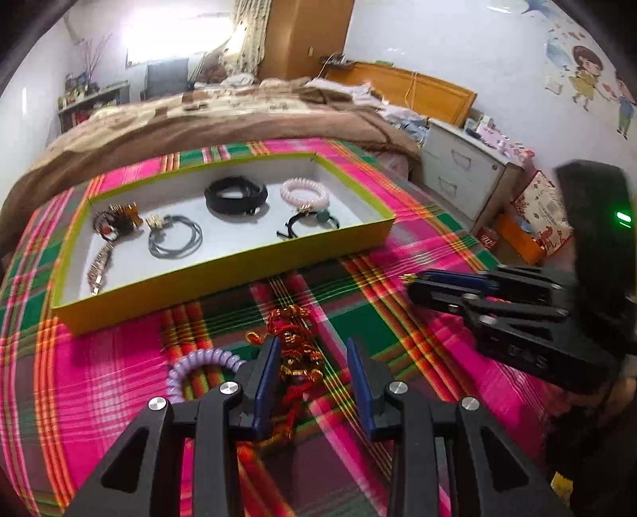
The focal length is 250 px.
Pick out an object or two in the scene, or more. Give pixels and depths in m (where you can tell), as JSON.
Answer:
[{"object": "yellow tray", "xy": [223, 278], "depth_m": 0.152}, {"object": "black band", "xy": [235, 195]}, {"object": "purple coil hair tie", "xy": [199, 370]}, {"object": "pink coil bracelet", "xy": [305, 193]}]

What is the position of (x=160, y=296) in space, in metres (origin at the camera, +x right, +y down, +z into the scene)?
(-0.098, 0.011, 0.132)

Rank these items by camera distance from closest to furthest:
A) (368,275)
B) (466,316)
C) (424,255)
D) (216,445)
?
(216,445) < (466,316) < (368,275) < (424,255)

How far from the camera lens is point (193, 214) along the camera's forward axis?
210 millimetres

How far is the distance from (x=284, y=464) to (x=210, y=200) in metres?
0.220

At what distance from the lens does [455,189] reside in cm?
87.4

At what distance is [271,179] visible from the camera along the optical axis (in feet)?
0.886

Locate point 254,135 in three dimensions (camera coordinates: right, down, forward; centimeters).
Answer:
(-18.1, -42.6, 62.0)

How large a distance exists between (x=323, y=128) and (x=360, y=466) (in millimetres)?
874

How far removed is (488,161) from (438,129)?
262mm

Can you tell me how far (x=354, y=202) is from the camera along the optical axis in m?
0.246

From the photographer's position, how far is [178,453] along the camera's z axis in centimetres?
5.6

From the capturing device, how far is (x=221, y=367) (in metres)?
0.127

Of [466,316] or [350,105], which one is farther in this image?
[350,105]

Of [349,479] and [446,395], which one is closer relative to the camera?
[349,479]

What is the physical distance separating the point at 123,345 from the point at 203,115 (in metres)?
0.883

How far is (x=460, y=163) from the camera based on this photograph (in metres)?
0.807

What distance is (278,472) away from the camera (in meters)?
0.094
